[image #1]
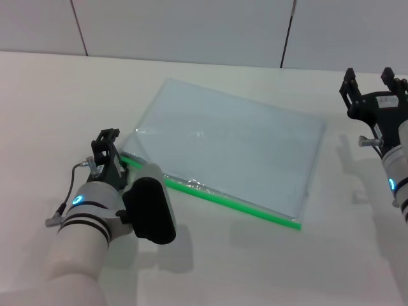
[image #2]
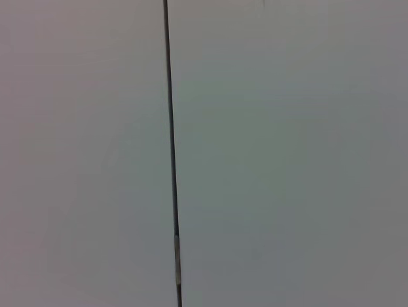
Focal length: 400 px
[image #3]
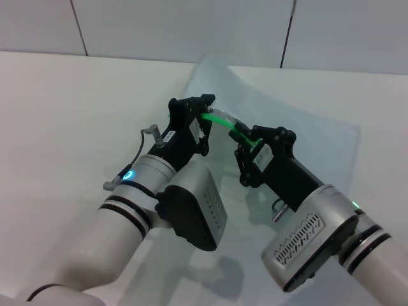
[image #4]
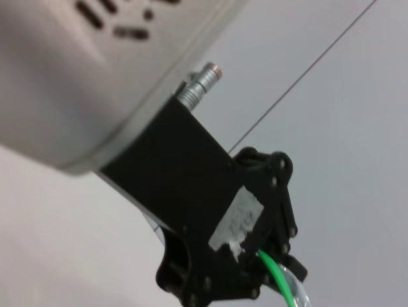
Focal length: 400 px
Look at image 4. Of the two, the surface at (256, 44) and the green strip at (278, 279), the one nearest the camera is the green strip at (278, 279).
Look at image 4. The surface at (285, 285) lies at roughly 0.17 m from the camera.
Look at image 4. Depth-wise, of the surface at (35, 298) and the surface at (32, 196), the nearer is the surface at (35, 298).
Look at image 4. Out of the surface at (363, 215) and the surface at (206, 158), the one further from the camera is the surface at (363, 215).
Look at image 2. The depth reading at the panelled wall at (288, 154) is 0.38 m.
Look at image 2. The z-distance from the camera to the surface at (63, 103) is 0.39 m.
